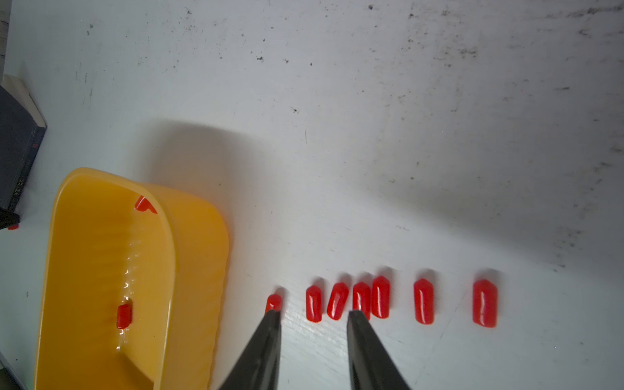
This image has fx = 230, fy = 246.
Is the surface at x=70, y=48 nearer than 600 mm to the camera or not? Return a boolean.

True

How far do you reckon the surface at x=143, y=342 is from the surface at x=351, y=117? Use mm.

About 304 mm.

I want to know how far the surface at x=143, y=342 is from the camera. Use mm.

About 245 mm.

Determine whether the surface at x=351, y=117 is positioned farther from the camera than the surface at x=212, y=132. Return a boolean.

False

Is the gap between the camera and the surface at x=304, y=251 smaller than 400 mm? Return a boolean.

True

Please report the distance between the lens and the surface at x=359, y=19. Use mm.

About 164 mm.

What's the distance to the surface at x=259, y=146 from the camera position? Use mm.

About 193 mm.

